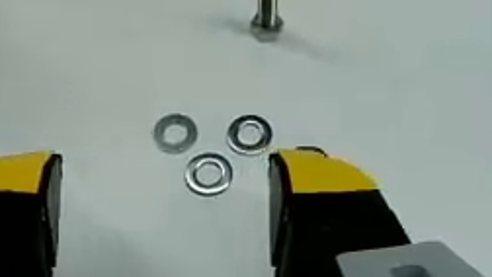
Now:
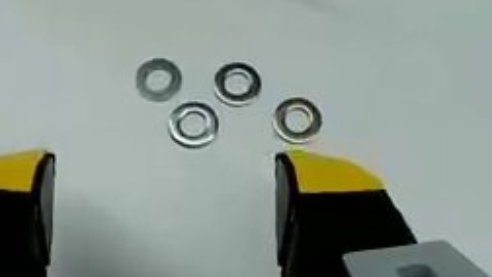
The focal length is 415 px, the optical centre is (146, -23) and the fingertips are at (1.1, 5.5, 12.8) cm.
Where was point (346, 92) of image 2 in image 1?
[355, 136]
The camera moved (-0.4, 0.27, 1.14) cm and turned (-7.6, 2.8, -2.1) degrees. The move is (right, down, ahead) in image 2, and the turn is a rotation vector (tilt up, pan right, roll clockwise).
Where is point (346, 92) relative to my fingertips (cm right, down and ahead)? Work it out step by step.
In image 1: (355, 136)
Lens distortion: too large to triangulate
Depth by eye ≈ 15.4 cm
Right of the camera ≈ 8.3 cm
Down from the camera ≈ 4.8 cm
From the fingertips = (right, down, depth) − fingertips = (8.3, 4.8, 15.4) − (1.1, 5.5, 12.8) = (7.2, -0.7, 2.6) cm
Between the fingers? no
